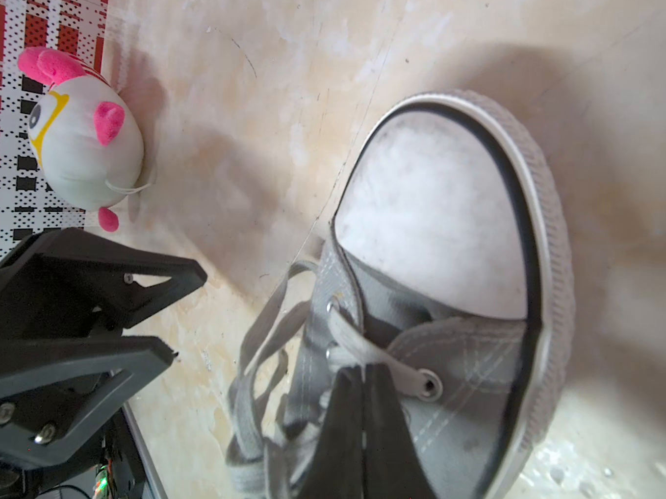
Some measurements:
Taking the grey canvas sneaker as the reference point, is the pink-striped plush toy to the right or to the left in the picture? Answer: left
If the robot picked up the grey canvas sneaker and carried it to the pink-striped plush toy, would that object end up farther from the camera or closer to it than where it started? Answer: farther
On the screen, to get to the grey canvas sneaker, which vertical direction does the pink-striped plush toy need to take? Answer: down
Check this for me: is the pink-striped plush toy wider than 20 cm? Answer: no
